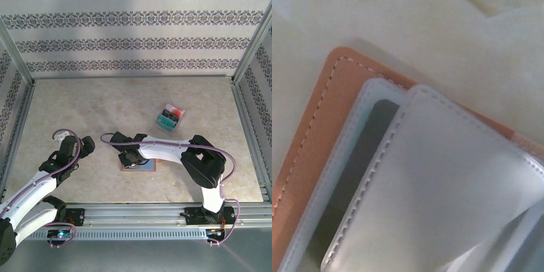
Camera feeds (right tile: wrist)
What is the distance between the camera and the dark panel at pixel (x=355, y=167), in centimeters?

Approximately 9.4 centimeters.

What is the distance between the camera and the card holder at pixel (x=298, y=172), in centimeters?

Approximately 9.9 centimeters.

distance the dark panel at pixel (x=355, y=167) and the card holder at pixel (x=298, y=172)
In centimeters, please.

Approximately 1.9 centimeters.

